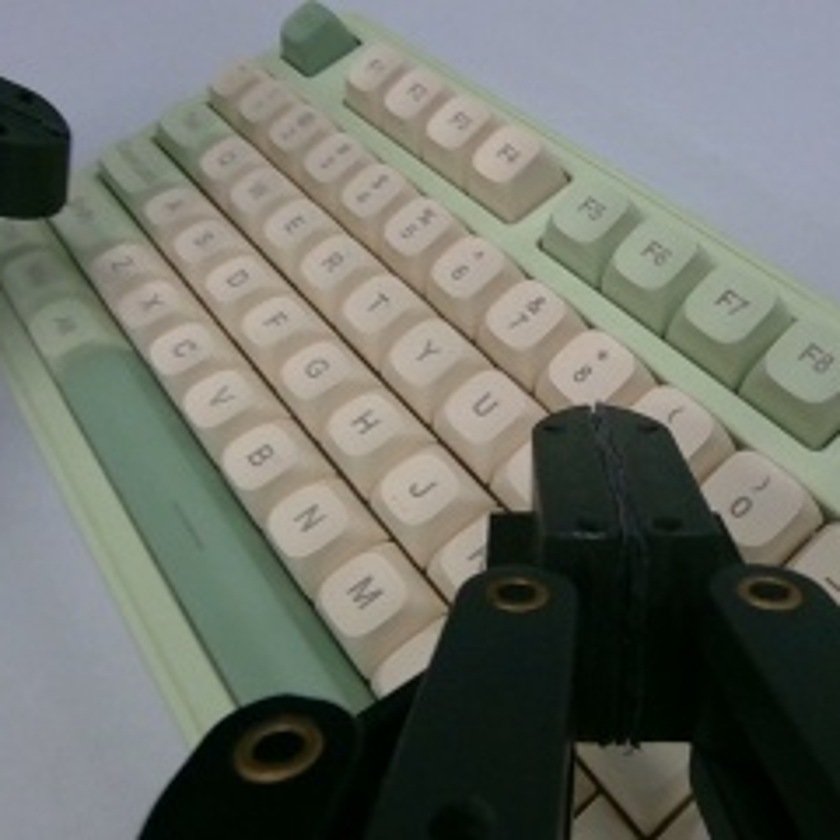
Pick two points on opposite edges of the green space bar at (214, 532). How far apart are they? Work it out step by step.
Physical size ≈ 1.7 cm
Edges: (162, 569), (243, 513)
Size in pixels = √((243 - 162)² + (569 - 513)²) = 98 px
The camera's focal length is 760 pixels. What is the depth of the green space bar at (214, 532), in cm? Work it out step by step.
Distance = focal length × physical size / size in pixels = 760 × 1.7 / 98 = 13.2 cm
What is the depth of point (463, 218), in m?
0.178
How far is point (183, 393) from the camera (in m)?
0.161
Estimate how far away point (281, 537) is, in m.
0.137
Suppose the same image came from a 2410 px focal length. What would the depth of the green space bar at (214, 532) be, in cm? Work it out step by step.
Distance = focal length × physical size / size in pixels = 2410 × 1.7 / 98 = 41.8 cm
